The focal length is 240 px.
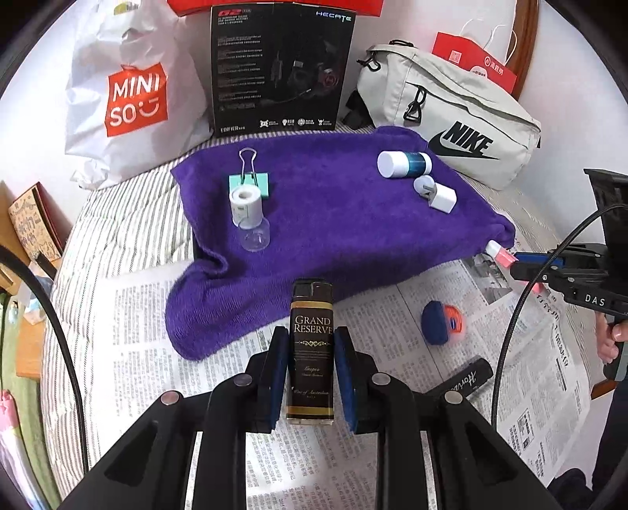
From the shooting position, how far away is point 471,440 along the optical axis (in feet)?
0.16

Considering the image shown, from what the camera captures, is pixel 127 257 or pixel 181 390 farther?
pixel 127 257

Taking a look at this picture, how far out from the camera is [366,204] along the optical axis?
0.25 metres

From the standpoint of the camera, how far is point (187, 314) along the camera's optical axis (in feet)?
0.44

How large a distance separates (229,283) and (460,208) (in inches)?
11.74

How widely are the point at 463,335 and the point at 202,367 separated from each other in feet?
0.65

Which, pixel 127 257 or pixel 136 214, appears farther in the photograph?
pixel 136 214

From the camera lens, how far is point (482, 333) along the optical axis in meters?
0.18

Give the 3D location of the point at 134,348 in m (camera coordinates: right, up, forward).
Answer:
(-0.135, -0.058, 0.143)

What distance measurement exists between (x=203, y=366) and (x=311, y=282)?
0.315 feet

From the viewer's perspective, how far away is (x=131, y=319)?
15.5 cm

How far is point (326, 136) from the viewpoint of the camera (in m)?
0.28

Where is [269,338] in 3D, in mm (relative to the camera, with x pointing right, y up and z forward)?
(-30, -47, 165)

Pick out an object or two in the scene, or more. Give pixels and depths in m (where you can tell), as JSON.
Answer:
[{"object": "green binder clip", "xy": [251, 181]}, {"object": "clear cap", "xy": [255, 238]}, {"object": "purple towel", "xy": [334, 219], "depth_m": 0.232}, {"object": "black box", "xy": [278, 66], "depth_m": 0.255}, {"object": "white charger", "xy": [441, 195], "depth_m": 0.249}, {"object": "Nike bag", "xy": [451, 117], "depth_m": 0.279}]

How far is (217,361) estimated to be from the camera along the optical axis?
15.0cm

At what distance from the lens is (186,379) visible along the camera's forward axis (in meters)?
0.14

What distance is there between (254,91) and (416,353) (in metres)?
0.39

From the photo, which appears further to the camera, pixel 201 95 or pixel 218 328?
pixel 201 95
